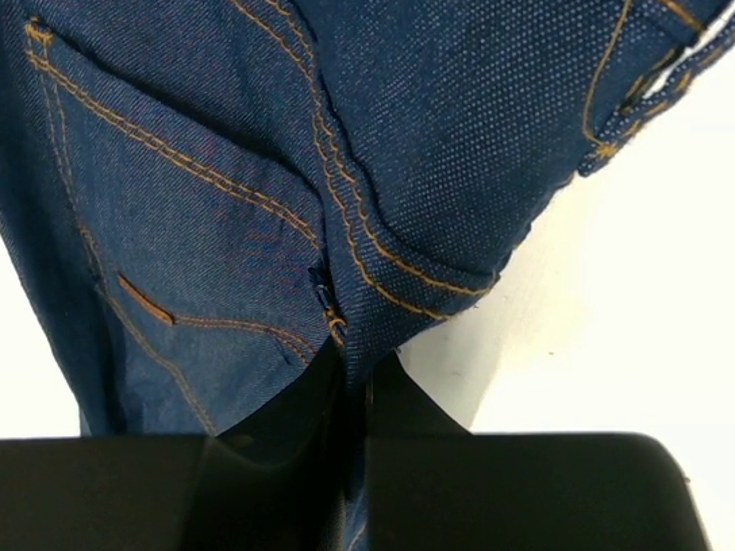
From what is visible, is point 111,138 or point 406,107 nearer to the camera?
point 406,107

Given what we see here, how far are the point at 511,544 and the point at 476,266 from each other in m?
0.089

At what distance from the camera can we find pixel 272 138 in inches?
6.42

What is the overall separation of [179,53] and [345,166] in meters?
0.084

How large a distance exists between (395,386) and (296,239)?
0.265 ft

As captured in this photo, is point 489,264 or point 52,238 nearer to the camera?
point 489,264

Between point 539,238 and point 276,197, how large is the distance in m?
0.083

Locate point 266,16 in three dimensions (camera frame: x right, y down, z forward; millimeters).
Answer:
(-28, -73, 149)

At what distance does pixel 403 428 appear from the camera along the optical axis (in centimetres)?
7.8

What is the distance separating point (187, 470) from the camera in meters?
0.033

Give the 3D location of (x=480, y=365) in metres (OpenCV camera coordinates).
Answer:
(0.042, 0.033, 0.197)

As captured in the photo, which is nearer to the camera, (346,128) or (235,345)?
(346,128)

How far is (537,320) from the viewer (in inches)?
7.02

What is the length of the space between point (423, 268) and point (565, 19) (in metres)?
0.054

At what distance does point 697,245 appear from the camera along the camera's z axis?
0.476 feet

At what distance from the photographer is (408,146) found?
10.9cm

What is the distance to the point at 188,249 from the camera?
0.620 feet

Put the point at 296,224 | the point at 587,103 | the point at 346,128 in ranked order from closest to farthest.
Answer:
the point at 587,103
the point at 346,128
the point at 296,224

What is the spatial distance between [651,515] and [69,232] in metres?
0.258

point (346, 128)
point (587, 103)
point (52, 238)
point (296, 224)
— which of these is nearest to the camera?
point (587, 103)

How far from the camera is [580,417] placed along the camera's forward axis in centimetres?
19.1

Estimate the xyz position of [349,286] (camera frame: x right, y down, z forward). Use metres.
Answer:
(-0.004, 0.003, 0.121)

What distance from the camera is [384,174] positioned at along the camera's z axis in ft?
0.376
